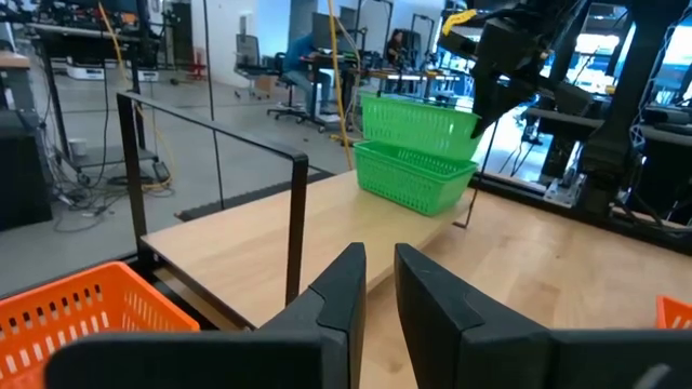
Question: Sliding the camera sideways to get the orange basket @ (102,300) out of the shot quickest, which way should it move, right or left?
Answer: right

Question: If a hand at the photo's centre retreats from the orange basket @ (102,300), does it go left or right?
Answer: right

